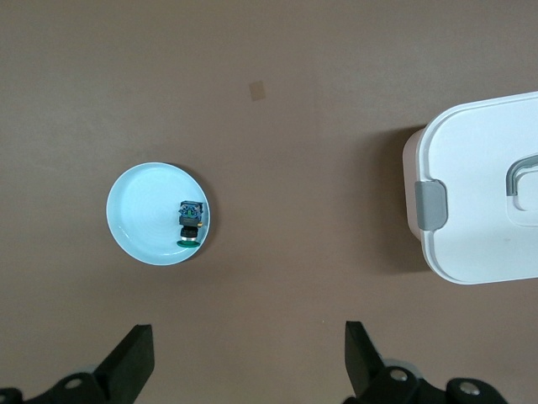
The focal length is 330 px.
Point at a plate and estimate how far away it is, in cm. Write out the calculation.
Position in the image: (146, 195)
Edges: (107, 213), (209, 213)
Size in pixels = 209 − 107 = 102 px
Real size ≈ 18.4 cm
Depth = focal length × real size ÷ size in pixels = 330 × 18.4 ÷ 102 = 59.5 cm
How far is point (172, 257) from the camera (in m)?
0.592
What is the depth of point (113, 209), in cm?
57.8
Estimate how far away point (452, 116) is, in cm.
39.2
